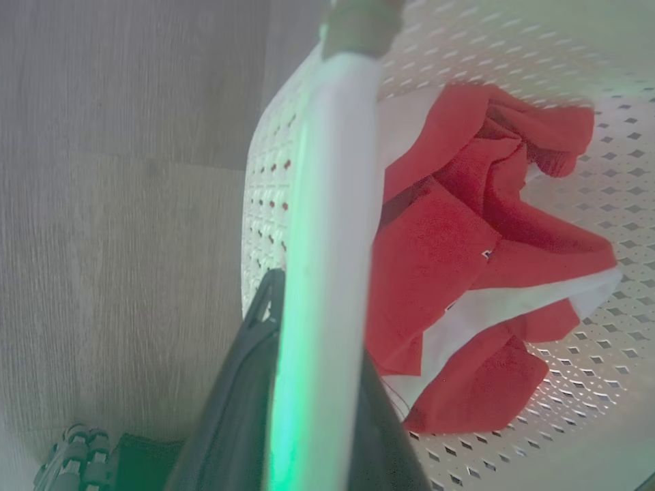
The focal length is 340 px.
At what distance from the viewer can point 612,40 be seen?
149mm

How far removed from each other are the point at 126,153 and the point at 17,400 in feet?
0.962

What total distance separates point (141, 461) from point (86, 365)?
11.8cm

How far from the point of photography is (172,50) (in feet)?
1.027

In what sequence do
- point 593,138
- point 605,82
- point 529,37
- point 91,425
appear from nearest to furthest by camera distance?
1. point 529,37
2. point 605,82
3. point 593,138
4. point 91,425

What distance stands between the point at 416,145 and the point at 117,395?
0.417 meters

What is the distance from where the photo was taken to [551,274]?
0.164 m

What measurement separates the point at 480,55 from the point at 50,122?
1.177 feet

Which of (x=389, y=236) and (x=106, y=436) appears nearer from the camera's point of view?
(x=389, y=236)

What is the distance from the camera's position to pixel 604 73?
0.577 ft

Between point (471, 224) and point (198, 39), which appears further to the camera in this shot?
point (198, 39)

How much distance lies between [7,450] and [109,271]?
23.6cm

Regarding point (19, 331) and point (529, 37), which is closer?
point (529, 37)

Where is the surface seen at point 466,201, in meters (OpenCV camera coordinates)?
(0.070, -0.022, 0.172)

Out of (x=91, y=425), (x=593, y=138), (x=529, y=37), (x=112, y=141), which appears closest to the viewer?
(x=529, y=37)

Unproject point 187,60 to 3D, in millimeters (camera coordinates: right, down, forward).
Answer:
(-140, -187, 321)

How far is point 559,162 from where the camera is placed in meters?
0.220

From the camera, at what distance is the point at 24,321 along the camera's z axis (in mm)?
321

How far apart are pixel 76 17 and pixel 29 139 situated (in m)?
0.120

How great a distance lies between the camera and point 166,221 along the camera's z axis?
352 mm

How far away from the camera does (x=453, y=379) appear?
0.194 meters

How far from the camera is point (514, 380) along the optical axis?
216 millimetres

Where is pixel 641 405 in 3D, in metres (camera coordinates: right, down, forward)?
(0.197, 0.101, 0.214)
